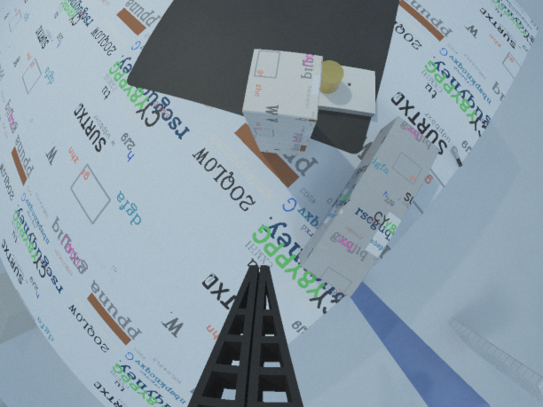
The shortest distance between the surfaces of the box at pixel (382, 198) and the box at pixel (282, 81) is 2 inches.
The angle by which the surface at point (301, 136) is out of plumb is 0°.
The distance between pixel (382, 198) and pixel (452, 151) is 6 inches.
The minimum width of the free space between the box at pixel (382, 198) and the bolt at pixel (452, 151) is 2 inches.
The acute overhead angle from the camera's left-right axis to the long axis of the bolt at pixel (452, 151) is 64°.
